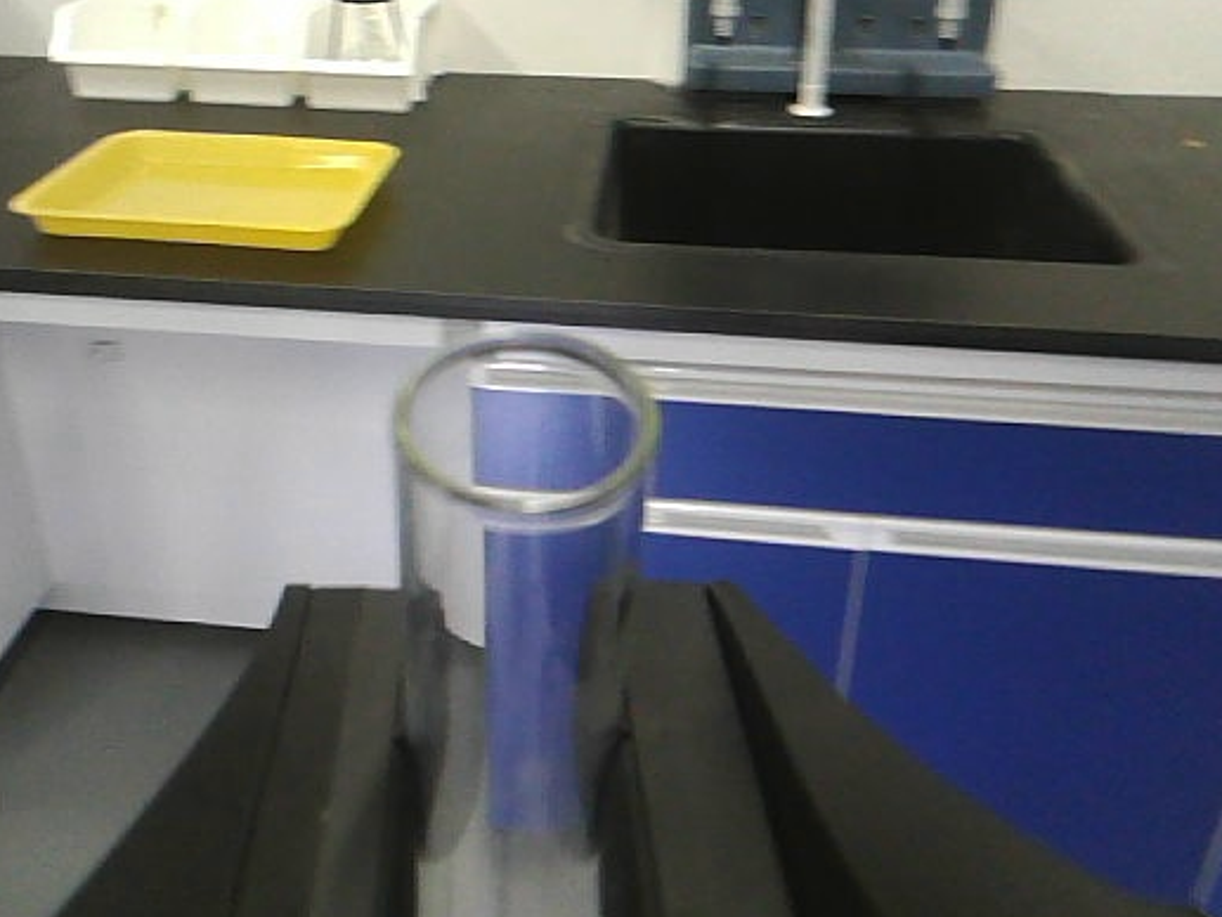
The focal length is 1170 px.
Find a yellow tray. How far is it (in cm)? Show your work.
Location: (275, 192)
Opposite edges: (43, 177), (370, 198)
Apparent size = √((370 - 43)² + (198 - 177)²) = 328 px
True size ≈ 33.2 cm
Distance = focal length · true size / apparent size = 1170 · 33.2 / 328 = 118.4 cm
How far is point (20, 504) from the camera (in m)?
1.604
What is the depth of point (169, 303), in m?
1.047
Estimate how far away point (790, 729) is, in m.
0.090
